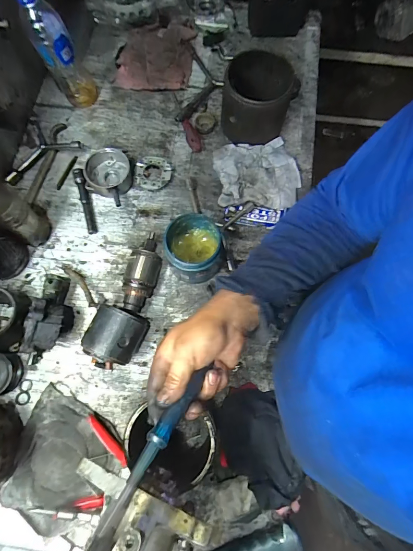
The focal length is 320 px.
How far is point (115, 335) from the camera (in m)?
0.46
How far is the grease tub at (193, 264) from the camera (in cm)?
52.3
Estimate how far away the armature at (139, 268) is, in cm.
54.3
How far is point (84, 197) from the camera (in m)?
0.58
